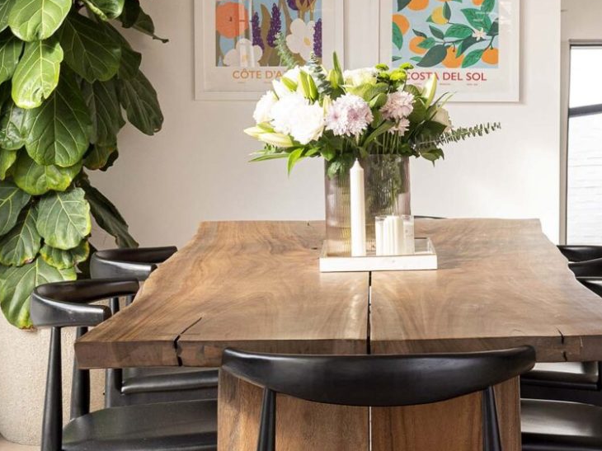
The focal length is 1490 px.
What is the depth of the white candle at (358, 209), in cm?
368.8
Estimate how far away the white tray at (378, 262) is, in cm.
362.9
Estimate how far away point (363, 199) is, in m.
3.695
